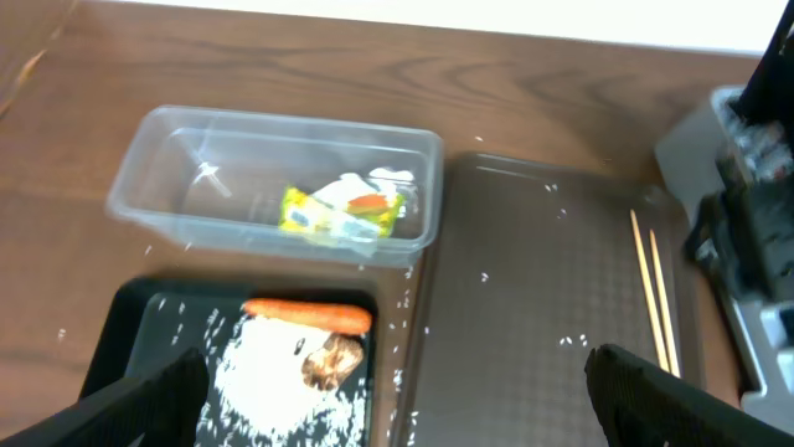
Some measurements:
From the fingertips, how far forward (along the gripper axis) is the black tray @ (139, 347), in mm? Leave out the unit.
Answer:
248
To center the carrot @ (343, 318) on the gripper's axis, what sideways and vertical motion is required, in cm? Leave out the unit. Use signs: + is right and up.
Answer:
[-5.8, -19.5]
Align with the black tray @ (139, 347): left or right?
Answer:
left
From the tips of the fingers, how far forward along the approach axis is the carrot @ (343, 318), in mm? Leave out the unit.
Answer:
256
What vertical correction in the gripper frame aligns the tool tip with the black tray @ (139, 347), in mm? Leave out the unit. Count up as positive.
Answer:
-228
